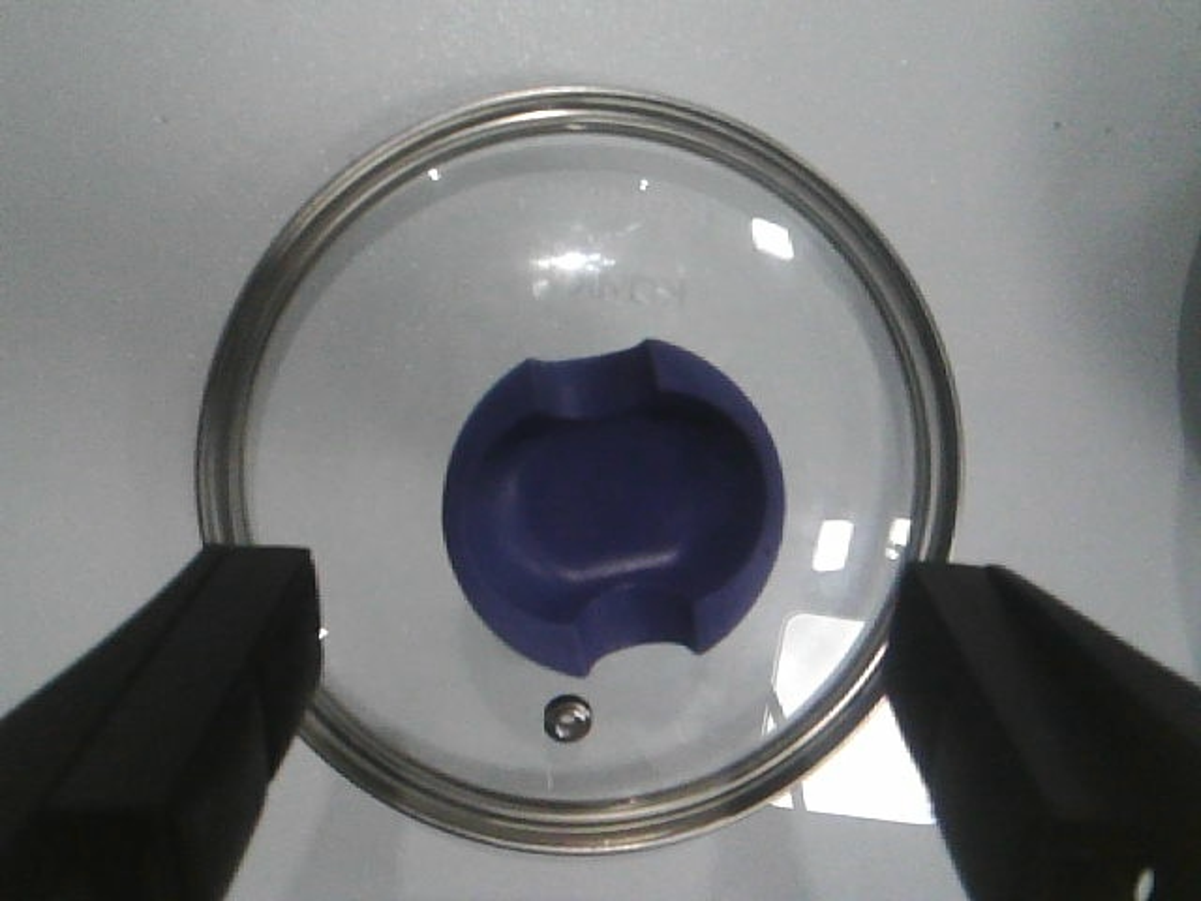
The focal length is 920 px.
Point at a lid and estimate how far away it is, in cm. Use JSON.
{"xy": [586, 385], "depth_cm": 16.9}
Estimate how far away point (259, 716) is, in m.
0.09
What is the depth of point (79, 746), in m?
0.07
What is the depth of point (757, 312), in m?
0.22
